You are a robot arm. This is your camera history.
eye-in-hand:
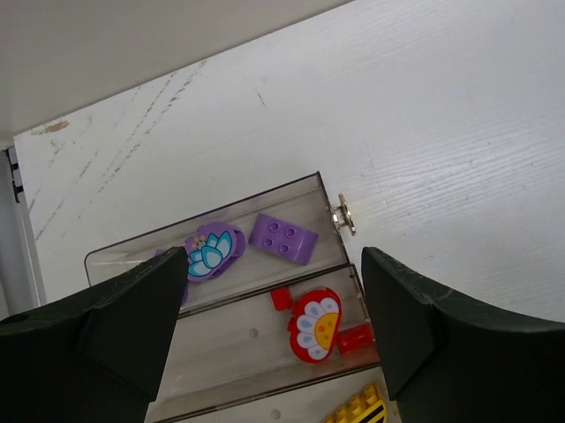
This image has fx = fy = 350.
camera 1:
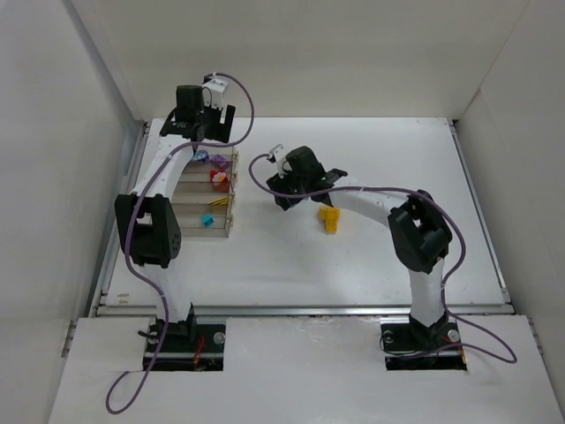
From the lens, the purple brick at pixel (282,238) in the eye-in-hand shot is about 32.2 centimeters away.
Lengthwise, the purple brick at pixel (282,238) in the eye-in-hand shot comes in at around 6.2 centimeters.
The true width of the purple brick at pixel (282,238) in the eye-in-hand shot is 3.4 centimeters.
